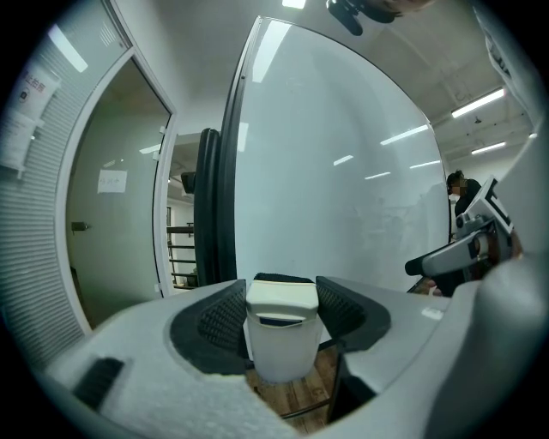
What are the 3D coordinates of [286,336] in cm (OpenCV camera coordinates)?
(0.8, 8.8, 7.6)

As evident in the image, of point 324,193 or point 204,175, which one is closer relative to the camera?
point 204,175

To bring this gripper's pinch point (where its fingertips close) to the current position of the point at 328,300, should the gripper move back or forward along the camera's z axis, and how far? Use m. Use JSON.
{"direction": "back", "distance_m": 0.037}

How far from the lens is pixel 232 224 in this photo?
0.430ft

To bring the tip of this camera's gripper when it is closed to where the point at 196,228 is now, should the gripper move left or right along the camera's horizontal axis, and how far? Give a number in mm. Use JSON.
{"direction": "left", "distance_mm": 85}

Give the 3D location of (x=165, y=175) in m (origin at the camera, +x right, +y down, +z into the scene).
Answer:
(-1.264, -0.491, 1.158)

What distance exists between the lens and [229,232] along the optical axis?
0.425 feet

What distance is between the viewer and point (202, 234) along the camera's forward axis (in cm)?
11.5

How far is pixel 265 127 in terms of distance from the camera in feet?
0.465

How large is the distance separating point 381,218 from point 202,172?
0.910 feet

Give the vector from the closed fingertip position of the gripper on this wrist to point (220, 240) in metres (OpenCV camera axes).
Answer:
(-0.065, -0.031, 0.016)

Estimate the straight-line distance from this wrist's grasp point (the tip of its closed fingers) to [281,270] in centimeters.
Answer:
3.8

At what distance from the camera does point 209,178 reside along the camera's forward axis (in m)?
0.119

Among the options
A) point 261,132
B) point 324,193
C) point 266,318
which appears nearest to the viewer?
point 266,318

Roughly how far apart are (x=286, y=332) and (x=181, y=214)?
490.2cm

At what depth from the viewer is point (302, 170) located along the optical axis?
0.154m

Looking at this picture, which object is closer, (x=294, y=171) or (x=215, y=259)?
(x=215, y=259)

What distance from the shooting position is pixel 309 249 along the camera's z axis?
15.6 cm

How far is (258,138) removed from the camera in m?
0.140

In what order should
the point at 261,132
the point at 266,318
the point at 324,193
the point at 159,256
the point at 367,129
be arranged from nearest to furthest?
the point at 266,318
the point at 261,132
the point at 324,193
the point at 367,129
the point at 159,256

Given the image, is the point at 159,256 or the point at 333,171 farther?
the point at 159,256

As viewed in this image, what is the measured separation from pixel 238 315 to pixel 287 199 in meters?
0.122

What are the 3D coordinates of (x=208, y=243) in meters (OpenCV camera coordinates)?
(-0.067, 0.025, 0.118)

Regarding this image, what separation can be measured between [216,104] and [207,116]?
0.756ft

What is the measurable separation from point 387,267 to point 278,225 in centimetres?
19.3

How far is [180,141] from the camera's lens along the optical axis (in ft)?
4.414

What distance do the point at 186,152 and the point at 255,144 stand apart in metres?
3.827
